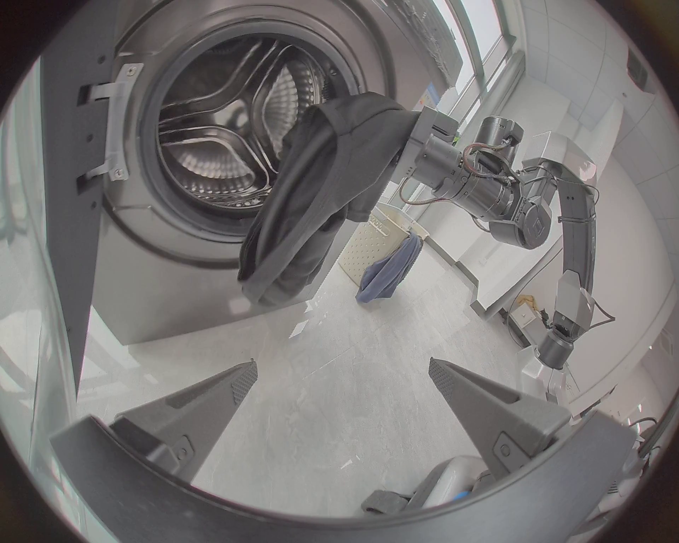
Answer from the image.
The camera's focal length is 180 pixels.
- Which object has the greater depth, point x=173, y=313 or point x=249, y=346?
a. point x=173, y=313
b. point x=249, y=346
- b
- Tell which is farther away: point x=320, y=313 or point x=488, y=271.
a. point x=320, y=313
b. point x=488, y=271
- b
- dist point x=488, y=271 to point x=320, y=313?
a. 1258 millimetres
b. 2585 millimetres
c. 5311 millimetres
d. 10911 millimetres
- b
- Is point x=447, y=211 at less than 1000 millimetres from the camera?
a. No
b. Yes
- a
